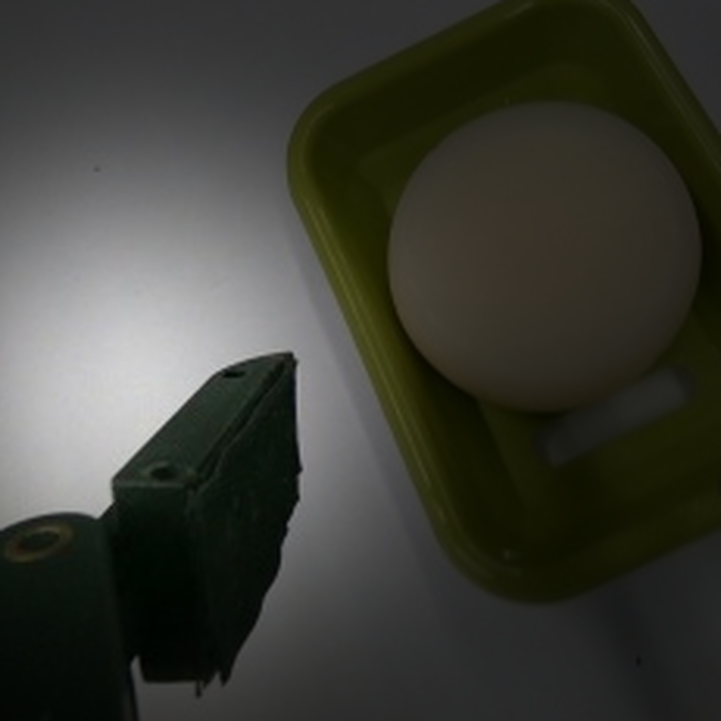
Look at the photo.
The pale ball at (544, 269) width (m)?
0.065

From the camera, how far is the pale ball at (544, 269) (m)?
0.134

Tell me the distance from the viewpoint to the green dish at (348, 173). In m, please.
0.177

